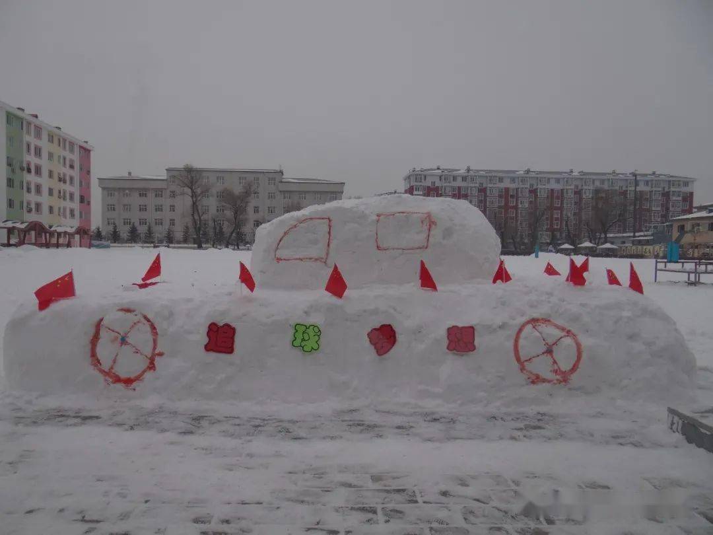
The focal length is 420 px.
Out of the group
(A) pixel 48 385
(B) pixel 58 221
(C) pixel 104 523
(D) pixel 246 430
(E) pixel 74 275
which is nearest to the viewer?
(C) pixel 104 523

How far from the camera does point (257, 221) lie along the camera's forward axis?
7262cm

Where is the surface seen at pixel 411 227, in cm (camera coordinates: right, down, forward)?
(81, -59, 611)

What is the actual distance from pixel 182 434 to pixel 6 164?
52.6 metres

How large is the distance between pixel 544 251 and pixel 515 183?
71.5 feet

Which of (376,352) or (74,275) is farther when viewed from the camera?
(74,275)

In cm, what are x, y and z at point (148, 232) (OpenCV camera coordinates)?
(-3324, -564, 6638)

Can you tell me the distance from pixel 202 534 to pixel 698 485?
151 inches

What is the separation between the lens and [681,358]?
514 cm

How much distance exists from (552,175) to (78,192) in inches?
3035

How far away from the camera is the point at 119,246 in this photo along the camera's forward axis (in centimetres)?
4022

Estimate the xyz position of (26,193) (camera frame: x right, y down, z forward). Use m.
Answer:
(-36.34, -8.10, 45.75)

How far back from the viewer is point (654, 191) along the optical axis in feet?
258

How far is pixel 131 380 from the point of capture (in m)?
5.02

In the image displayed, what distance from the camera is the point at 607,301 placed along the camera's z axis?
17.6 ft

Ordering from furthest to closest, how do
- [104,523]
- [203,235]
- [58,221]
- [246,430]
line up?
[203,235] → [58,221] → [246,430] → [104,523]

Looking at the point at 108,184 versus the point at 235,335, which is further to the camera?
the point at 108,184

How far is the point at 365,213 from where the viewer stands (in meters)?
6.18

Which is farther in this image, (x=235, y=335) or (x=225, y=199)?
(x=225, y=199)

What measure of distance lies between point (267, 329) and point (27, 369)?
2.96 metres

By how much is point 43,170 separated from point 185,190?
78.5ft

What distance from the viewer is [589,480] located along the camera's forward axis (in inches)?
134

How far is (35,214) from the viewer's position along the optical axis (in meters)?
47.4
